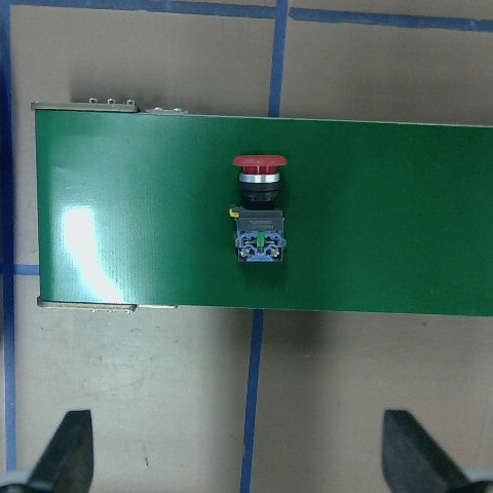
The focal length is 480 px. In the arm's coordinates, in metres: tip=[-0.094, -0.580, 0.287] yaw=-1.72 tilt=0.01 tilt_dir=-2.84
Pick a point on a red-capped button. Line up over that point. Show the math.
Red-capped button: pixel (254, 163)
Where the gripper would land: (222, 287)
Gap right in the image ≈ 0.026 m
Gap up in the image ≈ 0.096 m
Image right, in the arm's axes = (cos(yaw), sin(yaw)) = (cos(-1.72), sin(-1.72)) = (-0.149, -0.989)
Image up, in the arm's axes = (-sin(yaw), cos(yaw)) = (0.989, -0.149)
Move = gap right × image right + gap up × image up = 0.026 × (-0.149, -0.989) + 0.096 × (0.989, -0.149) = (0.091, -0.040) m
Goal = tip + move = (-0.094, -0.580) + (0.091, -0.040) = (-0.003, -0.620) m
Length of the move = √(0.091² + (-0.040)²) = 0.099 m
Lined up already (within 0.02 m)? 0.099 ≥ 0.02, so no
